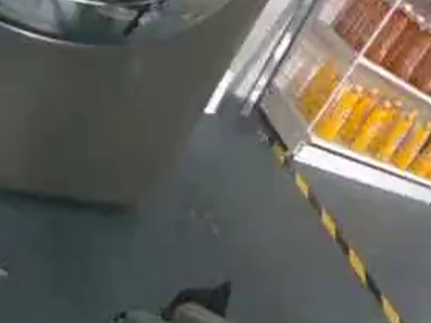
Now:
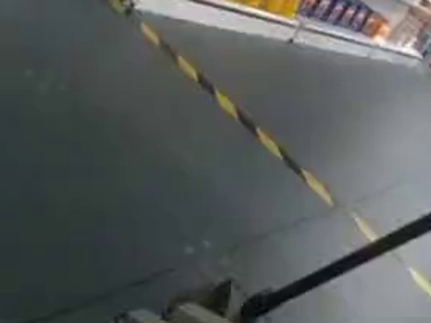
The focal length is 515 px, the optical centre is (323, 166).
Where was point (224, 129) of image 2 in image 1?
[344, 285]
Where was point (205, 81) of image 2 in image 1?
[342, 239]
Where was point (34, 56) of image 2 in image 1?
[199, 197]
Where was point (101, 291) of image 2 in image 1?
out of view
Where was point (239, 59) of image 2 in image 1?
[379, 218]
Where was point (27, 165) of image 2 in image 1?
[165, 302]
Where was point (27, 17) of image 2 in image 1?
[203, 160]
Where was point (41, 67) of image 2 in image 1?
[201, 208]
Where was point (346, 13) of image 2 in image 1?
out of view
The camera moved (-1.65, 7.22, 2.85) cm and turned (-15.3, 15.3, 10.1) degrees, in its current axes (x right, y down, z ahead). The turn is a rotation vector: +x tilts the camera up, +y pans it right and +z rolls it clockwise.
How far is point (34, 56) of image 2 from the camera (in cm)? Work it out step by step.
Match in image 1: (199, 197)
Lens distortion: small
Without the rotation = (199, 197) rotated by (15.3, -15.3, -10.1) degrees = (32, 91)
Shift in y = 91 − 56 = 35 px
Pixels from centre = 91 − 166 = -75 px
Depth = (focal length × move down − pixels from centre × move ahead) / shift = (515 × 7.22 − (-75) × 2.85) / 35 = (3718.3 − (-213.75)) / 35 = 3932.05 / 35 = 112.3 cm
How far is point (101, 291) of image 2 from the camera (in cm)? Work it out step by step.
Match in image 1: out of view, so can't triangulate
Depth by eye ≈ 68.2 cm
